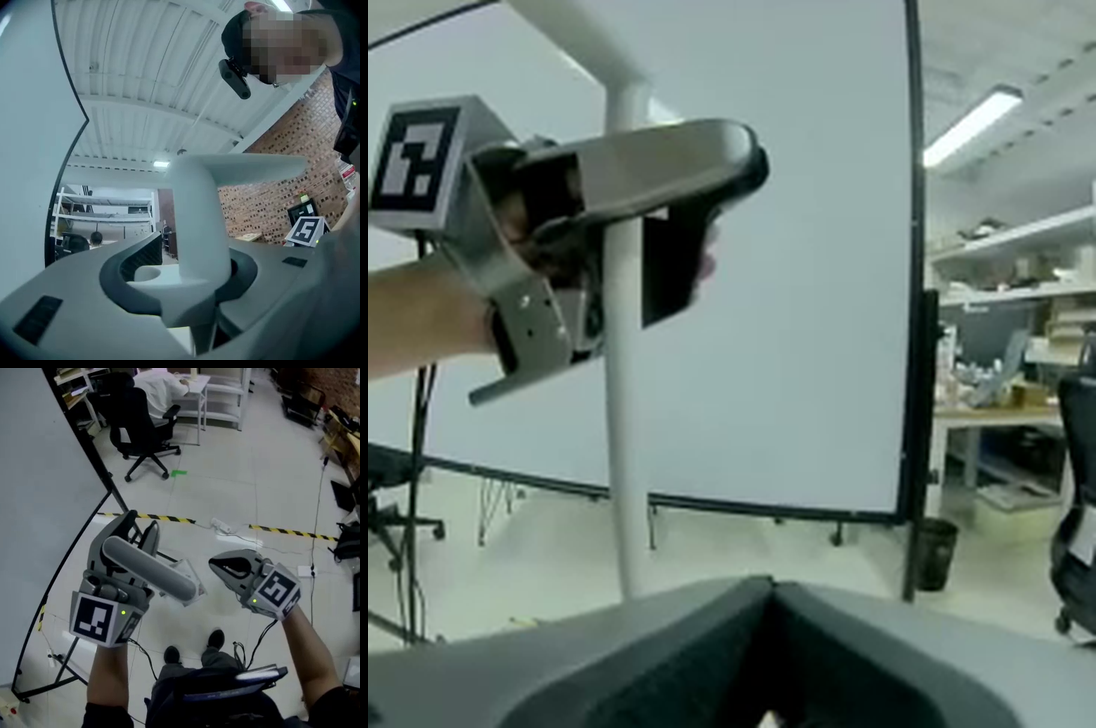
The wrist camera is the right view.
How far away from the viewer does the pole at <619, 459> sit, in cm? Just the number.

20.6

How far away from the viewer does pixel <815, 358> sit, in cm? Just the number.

60.1

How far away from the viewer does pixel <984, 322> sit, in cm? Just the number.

304.9

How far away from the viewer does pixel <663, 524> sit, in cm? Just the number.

245.6

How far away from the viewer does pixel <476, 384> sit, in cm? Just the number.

71.5

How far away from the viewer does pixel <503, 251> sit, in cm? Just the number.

17.4

